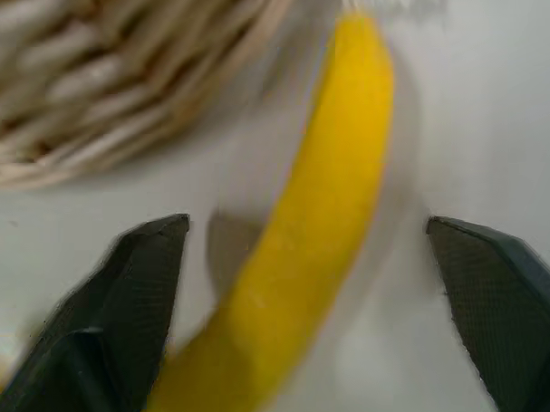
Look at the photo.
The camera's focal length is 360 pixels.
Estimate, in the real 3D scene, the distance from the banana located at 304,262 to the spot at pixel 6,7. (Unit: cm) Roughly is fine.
8 cm
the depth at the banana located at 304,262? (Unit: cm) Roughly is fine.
9 cm
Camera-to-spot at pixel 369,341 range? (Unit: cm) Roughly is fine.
9 cm
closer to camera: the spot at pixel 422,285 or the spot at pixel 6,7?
the spot at pixel 6,7
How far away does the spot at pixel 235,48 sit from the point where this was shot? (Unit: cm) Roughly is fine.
10 cm
